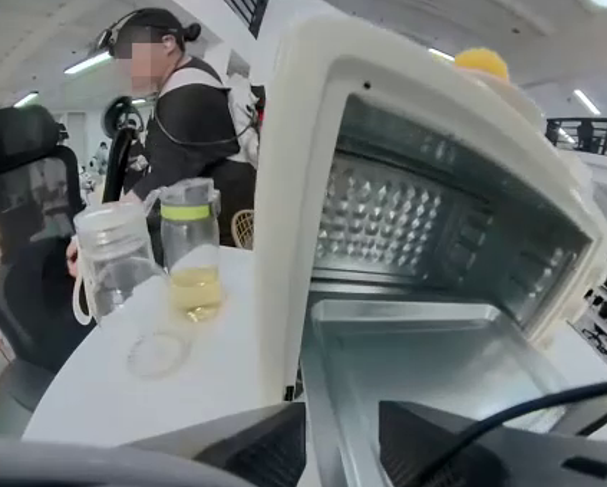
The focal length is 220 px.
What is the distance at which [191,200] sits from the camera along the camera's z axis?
0.759 feet

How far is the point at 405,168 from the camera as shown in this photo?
31.6cm

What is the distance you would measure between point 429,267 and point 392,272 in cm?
9.1

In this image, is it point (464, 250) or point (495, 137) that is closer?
point (495, 137)

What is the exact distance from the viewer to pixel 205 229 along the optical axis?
24.8 centimetres

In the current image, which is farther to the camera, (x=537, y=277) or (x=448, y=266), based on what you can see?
(x=448, y=266)

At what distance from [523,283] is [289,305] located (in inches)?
13.36

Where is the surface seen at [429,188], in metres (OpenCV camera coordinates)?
(0.214, -0.105, 0.342)

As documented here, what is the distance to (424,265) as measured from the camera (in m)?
0.411

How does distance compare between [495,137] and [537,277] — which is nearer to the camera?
[495,137]

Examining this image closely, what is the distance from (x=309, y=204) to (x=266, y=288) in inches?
1.74

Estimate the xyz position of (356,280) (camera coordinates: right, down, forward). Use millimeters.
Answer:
(97, 67, 386)

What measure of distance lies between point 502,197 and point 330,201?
11.20 inches

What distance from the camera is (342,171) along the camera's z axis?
329 millimetres

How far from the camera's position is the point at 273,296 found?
4.14 inches

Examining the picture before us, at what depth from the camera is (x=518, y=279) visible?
0.728 ft

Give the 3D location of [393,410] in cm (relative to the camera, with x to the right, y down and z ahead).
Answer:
(3.9, 7.4, 7.2)

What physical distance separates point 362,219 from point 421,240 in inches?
5.32

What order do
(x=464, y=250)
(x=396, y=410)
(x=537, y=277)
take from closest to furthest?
(x=396, y=410) → (x=537, y=277) → (x=464, y=250)

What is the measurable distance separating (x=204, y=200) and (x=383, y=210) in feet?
0.891

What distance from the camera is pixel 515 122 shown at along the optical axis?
7.8 centimetres

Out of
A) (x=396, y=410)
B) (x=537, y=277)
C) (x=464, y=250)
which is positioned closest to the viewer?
(x=396, y=410)

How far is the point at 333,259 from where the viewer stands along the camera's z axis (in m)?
0.387
